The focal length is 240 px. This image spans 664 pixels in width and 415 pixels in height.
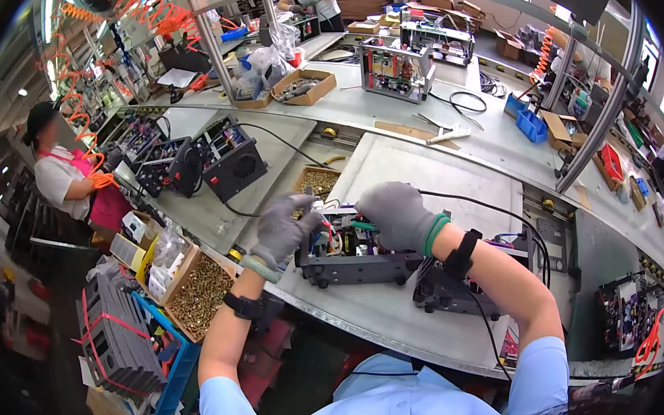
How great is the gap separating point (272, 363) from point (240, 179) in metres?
0.711

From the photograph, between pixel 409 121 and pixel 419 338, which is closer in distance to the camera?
pixel 419 338

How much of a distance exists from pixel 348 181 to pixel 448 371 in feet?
1.951

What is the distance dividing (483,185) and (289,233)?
62.6 centimetres

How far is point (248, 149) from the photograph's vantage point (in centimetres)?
68.4

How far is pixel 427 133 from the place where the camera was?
785 millimetres

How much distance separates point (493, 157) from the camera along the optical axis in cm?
69.3

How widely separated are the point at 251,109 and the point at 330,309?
3.112 ft

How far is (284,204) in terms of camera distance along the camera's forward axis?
1.366ft

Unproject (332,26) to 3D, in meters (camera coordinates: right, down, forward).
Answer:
(0.008, -1.457, 1.530)

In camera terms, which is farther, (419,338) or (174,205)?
(174,205)

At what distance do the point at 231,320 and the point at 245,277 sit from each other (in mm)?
75

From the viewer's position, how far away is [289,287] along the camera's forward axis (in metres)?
0.576

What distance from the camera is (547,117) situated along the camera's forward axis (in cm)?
65.2

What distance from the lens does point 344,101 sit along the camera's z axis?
37.96 inches

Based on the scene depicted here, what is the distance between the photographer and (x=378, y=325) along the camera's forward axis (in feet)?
1.613

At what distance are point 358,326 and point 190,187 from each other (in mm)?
757

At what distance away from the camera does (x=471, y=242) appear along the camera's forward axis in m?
0.286

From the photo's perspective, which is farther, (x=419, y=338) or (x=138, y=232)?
(x=138, y=232)

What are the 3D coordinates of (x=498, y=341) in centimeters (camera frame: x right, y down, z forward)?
(40.8, 32.5, 41.0)

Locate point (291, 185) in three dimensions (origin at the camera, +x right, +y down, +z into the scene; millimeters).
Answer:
(-136, -74, 807)
